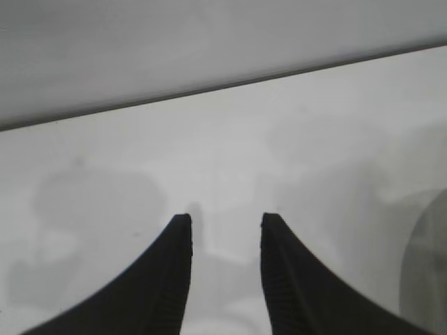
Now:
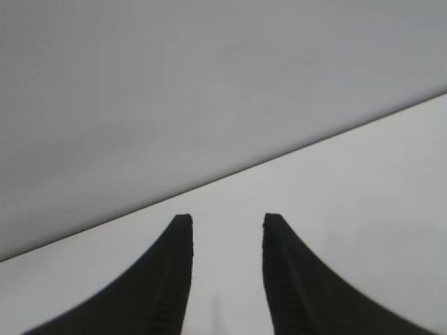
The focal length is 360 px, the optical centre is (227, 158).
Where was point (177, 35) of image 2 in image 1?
out of view
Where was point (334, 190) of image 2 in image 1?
[347, 136]
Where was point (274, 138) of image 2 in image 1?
[288, 44]
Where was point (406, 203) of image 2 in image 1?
[430, 168]
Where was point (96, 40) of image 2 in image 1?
out of view
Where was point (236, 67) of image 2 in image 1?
out of view
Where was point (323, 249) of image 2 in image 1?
[317, 214]
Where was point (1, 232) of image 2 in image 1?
out of view
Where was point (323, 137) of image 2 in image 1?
[349, 53]
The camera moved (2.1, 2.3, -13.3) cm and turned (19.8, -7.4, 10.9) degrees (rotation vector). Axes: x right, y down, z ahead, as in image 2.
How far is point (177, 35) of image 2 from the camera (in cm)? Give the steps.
Same point in image 1: out of view, so can't triangulate
Depth by eye ≈ 27.1 cm
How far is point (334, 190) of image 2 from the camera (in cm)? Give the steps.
Same point in image 1: (347, 136)
Lens distortion: small
Corrected for the turn = (347, 136) rotated by (-19.8, 7.4, -10.9) degrees = (411, 235)
Parallax in x = 411 - 334 = 77 px
Pixels from centre = 411 - 227 = 184 px
Depth = (focal length * move right - pixels from centre * move ahead) / parallax = (360 * 2.1 - 184 * (-13.3)) / 77 = (756 - (-2447.2)) / 77 = 3203.2 / 77 = 41.6 cm
